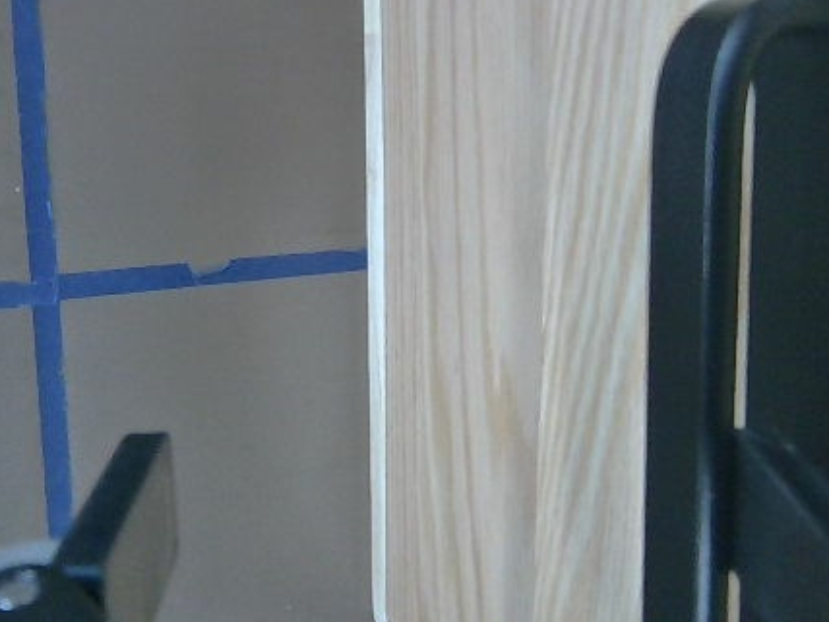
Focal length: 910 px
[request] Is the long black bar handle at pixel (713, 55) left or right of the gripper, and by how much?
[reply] 3.8 cm to the right.
